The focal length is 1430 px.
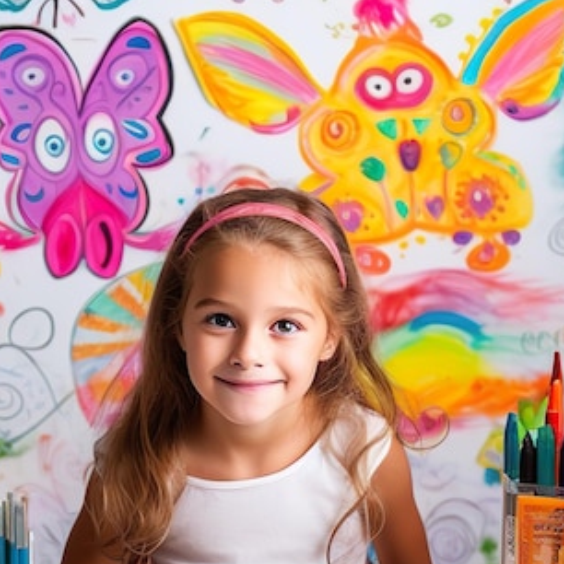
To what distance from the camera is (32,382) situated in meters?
2.64

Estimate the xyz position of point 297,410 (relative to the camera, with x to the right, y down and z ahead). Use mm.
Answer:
(19, 158, 1764)

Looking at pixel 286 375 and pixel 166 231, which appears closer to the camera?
pixel 286 375

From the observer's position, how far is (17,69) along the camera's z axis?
2.55 meters

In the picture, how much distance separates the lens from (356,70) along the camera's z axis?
2.58 m

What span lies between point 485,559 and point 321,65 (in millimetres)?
993

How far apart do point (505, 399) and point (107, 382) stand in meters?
0.74

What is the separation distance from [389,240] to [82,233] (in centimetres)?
56

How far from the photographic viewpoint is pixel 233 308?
62.0 inches

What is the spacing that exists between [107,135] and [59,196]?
14 cm

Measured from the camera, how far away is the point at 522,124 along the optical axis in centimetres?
261

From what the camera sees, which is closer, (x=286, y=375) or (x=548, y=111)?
(x=286, y=375)

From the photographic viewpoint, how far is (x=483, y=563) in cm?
275

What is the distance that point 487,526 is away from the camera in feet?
8.96

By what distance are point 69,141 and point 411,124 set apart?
24.5 inches

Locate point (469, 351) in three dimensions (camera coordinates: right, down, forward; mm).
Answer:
(348, 129, 2665)

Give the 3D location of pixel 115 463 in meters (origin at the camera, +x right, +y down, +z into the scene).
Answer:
(-0.20, 0.22, 1.73)

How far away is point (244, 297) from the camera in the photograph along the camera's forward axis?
1.57 metres

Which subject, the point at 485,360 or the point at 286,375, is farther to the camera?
the point at 485,360

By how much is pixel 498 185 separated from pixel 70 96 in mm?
792

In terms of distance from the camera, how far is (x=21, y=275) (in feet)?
8.54
